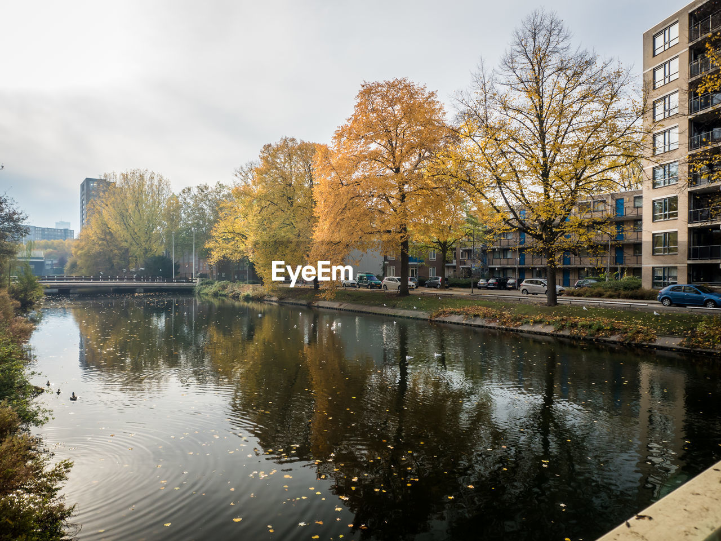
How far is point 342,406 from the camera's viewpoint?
11.4 metres

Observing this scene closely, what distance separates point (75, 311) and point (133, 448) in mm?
36622

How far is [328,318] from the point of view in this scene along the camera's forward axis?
112 feet

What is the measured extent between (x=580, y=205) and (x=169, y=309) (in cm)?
3710

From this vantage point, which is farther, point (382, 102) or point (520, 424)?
point (382, 102)

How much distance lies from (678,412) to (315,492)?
9584 millimetres

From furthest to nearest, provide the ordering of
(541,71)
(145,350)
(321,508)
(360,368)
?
(541,71), (145,350), (360,368), (321,508)

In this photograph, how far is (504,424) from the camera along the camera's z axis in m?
10.0

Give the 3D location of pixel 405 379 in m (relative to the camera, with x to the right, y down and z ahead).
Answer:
(1.50, 3.65, 14.45)

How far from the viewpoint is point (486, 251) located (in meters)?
76.1

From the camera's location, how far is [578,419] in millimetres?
10422

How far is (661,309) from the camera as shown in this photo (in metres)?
25.6

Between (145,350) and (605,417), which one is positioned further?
(145,350)

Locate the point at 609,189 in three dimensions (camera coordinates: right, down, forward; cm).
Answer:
(1476, -479, 2556)

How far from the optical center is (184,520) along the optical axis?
6152mm

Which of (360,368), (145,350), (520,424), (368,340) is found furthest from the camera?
(368,340)

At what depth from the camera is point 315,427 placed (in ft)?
32.3

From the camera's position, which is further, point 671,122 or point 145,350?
point 671,122

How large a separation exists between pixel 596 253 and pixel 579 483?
22831 millimetres

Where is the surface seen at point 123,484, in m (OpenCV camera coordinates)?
(-3.94, 3.55, 7.17)

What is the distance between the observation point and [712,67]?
111 ft

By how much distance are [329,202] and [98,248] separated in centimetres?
5958

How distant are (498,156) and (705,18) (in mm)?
24912
